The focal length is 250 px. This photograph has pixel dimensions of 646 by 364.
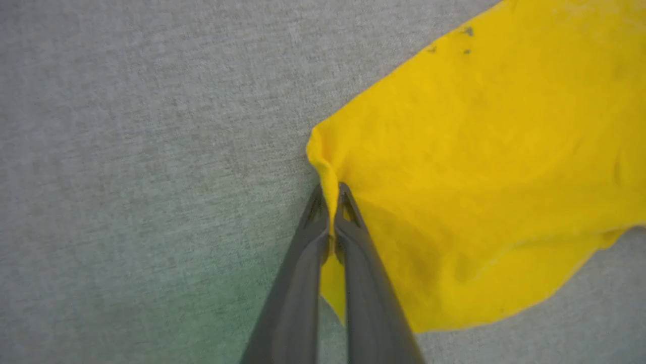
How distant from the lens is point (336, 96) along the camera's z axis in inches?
3.74

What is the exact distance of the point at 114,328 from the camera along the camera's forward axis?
3.52 inches

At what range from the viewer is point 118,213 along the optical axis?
0.089 meters

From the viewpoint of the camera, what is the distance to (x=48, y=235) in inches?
3.43

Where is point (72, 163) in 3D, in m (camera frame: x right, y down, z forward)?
(-0.093, -0.004, 0.088)

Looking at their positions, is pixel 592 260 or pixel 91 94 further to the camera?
pixel 592 260

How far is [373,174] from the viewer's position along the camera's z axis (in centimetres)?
9.7

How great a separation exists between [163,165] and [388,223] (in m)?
0.087

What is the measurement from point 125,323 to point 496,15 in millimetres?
193

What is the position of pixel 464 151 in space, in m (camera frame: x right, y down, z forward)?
(0.058, -0.009, 0.099)

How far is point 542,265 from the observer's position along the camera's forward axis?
0.339ft

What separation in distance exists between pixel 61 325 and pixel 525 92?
20.9 centimetres

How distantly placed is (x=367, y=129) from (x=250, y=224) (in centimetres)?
5.8

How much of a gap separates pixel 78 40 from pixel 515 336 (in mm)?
221

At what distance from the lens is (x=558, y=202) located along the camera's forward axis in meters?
0.099

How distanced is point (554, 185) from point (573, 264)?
4.0cm

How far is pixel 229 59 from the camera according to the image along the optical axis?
9.2 cm

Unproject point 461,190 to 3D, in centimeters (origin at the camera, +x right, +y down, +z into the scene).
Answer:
(5.6, 0.7, 9.8)

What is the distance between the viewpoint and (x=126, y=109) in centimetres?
8.9
